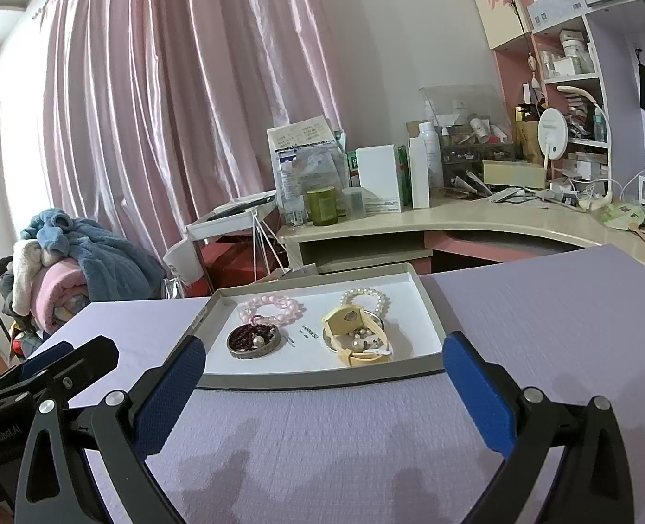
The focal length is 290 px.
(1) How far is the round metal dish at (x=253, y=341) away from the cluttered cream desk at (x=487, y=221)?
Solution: 22.5 inches.
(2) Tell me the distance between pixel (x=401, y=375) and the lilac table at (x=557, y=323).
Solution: 7.7 inches.
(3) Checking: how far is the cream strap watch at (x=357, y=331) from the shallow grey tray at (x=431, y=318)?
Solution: 3.3 inches.
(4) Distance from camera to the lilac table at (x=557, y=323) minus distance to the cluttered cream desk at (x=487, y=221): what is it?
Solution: -14.0 inches.
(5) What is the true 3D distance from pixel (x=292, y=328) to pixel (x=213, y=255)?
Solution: 22.6 inches.
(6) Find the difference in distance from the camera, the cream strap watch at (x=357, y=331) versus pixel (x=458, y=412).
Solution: 4.7 inches.
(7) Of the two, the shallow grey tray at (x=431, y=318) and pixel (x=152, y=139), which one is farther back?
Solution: Pixel (x=152, y=139).
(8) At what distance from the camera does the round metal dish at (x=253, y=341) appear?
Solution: 12.7 inches.
